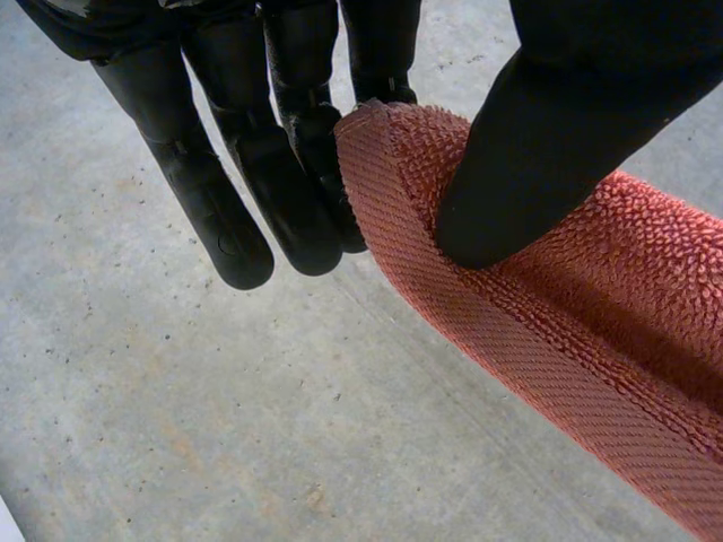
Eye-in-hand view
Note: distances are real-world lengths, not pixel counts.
the point at [142, 443]–the point at [445, 58] distance - 911 mm
the point at [468, 97] / the point at [154, 352] distance - 751 mm
camera-to-point at [48, 352] distance - 695 mm
depth of the point at [445, 58] - 935 mm
camera-to-point at [421, 101] distance - 893 mm
